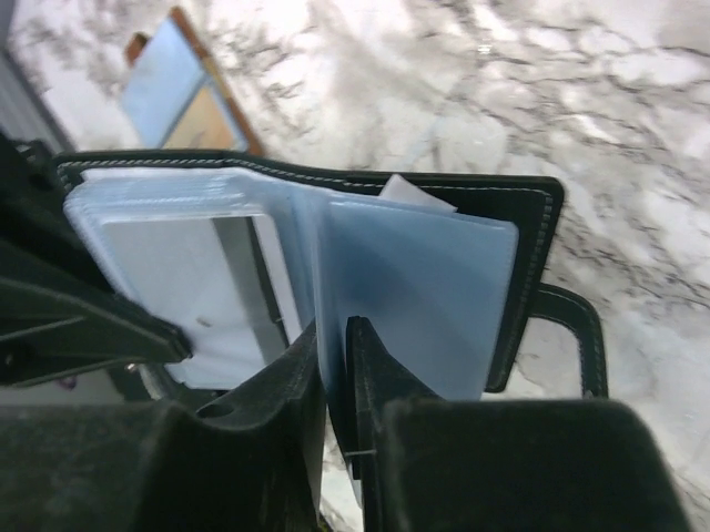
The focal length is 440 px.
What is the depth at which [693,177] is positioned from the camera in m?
0.184

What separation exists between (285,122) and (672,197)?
0.230 meters

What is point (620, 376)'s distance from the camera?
205mm

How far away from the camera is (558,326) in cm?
21.8

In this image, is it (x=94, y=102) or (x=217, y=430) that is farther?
(x=94, y=102)

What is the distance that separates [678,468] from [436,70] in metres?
0.230

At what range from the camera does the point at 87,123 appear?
1.440 feet

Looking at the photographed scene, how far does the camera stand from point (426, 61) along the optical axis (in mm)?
242

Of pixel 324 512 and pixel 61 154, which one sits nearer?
pixel 61 154

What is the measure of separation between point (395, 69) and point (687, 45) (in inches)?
5.47

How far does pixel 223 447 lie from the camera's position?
0.045 m

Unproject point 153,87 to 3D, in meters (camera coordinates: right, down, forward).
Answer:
(-0.167, -0.149, 0.352)

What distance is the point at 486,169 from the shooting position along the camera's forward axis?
0.230 metres

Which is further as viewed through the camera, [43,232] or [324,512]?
[324,512]

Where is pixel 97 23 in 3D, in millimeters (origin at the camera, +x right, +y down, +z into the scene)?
(-252, -236, 413)

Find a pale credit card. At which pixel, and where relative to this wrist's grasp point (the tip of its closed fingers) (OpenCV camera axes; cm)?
[419, 192], offset (2.2, -4.0, -3.6)

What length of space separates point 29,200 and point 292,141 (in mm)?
170

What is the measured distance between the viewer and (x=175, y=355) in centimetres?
16.0
